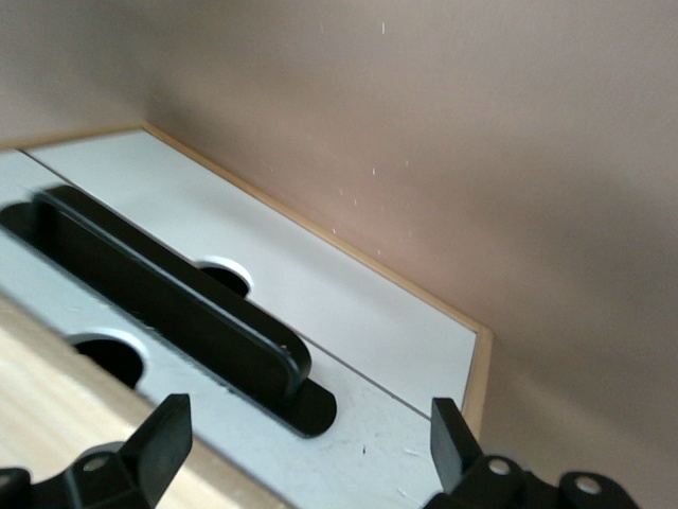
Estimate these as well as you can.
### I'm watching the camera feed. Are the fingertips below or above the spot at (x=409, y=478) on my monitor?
Above.

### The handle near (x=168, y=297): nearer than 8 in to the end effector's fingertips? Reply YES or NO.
YES.

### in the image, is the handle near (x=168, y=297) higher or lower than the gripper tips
Higher.

